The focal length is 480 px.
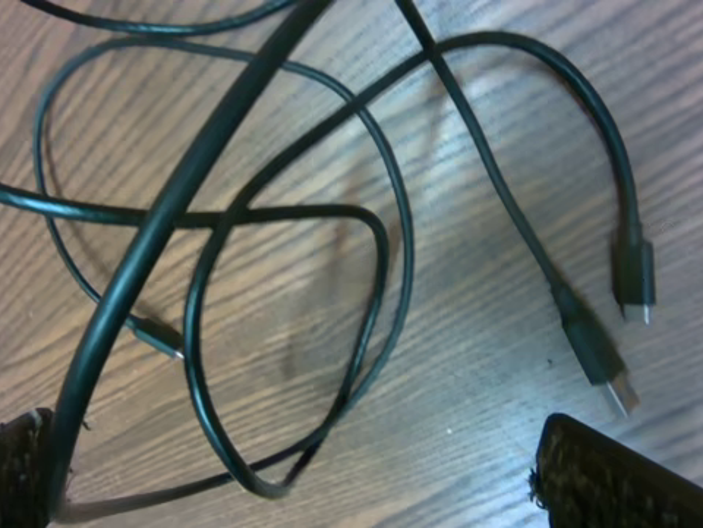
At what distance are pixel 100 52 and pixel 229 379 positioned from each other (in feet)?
0.56

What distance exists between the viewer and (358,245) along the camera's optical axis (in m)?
0.20

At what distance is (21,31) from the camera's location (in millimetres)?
225

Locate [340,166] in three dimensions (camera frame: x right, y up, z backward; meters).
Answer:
(-0.005, 0.041, -0.199)

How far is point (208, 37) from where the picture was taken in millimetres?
201

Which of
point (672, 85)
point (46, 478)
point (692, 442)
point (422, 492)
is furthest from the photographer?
point (422, 492)

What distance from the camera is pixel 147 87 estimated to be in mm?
214

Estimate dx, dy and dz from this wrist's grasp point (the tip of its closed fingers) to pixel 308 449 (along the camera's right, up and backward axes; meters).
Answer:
(-0.013, -0.057, -0.138)

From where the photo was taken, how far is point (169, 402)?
0.25m

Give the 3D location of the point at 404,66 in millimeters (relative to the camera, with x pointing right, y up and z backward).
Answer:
(20, 76, -185)

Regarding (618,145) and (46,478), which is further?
(618,145)

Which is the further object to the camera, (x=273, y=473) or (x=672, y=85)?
(x=273, y=473)

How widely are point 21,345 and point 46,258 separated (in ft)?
0.20

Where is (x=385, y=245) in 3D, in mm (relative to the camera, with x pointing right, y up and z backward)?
(14, 8, -200)

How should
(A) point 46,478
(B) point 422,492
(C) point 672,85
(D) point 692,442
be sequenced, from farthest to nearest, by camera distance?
(B) point 422,492
(D) point 692,442
(C) point 672,85
(A) point 46,478

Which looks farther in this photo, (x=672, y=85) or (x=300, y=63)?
(x=300, y=63)

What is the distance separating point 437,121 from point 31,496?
17.0 centimetres

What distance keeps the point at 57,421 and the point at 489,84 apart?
0.17 metres

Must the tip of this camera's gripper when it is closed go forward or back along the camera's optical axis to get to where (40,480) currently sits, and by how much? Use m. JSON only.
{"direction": "back", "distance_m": 0.017}

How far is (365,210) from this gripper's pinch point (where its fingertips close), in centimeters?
12.0

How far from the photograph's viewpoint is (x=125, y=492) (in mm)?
272

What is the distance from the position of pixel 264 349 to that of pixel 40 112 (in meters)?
0.17

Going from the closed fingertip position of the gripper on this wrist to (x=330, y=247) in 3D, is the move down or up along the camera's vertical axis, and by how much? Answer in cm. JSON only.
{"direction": "up", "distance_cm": 4.2}

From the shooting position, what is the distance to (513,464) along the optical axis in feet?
0.68

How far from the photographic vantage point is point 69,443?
0.281 ft

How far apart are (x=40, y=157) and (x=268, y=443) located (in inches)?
7.50

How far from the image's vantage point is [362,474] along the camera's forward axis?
228 mm
